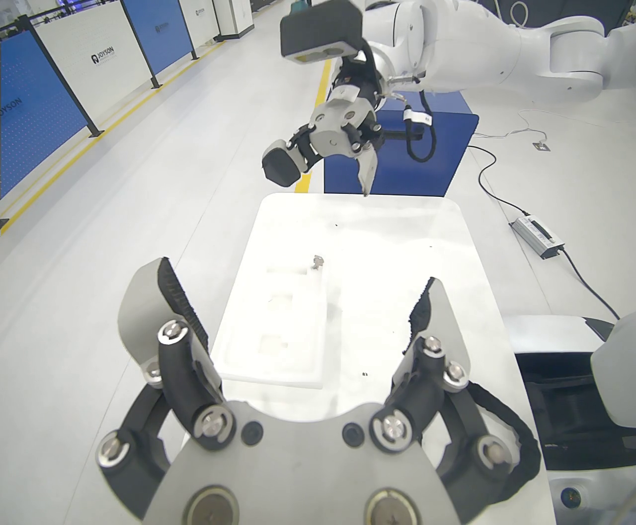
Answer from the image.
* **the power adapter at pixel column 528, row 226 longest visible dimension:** 0.9 feet
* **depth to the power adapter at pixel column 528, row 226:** 4.3 feet
